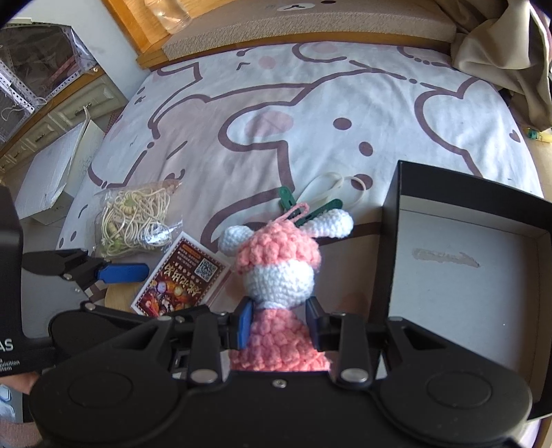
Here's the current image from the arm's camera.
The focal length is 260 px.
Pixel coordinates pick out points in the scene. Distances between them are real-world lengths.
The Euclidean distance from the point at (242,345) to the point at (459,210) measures 204 millimeters.
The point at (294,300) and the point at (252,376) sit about 76 millimeters from each other.
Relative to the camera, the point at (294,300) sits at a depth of 131 millimeters.
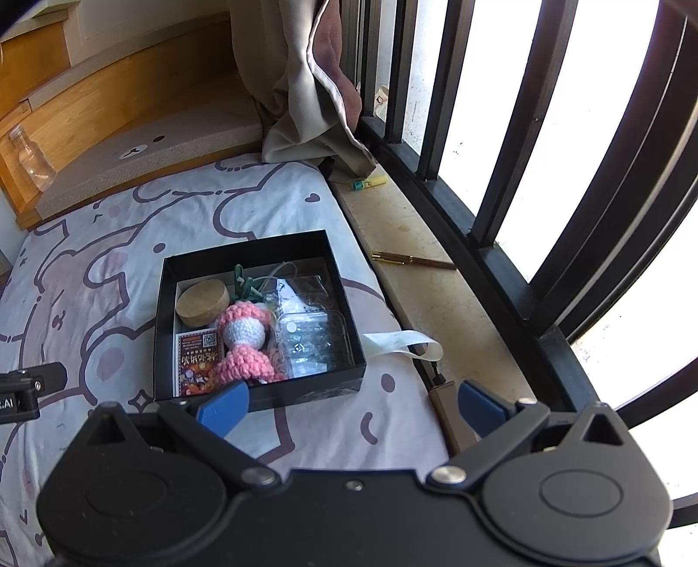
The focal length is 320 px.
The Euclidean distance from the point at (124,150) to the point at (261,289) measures 511 millimeters.
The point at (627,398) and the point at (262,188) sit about 614 millimeters from each other.
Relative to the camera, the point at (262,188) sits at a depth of 517 millimeters.
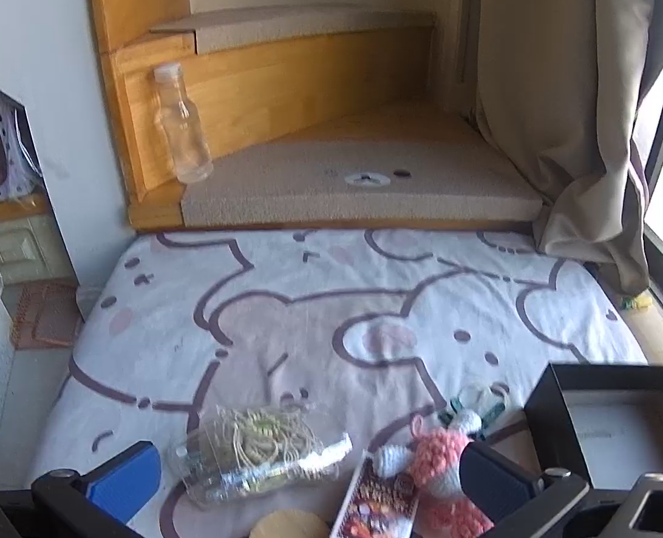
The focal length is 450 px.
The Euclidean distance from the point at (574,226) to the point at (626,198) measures 100 millimeters.
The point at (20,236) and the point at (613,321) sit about 970 millimeters from each other.
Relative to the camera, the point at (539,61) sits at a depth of 657 millimeters.
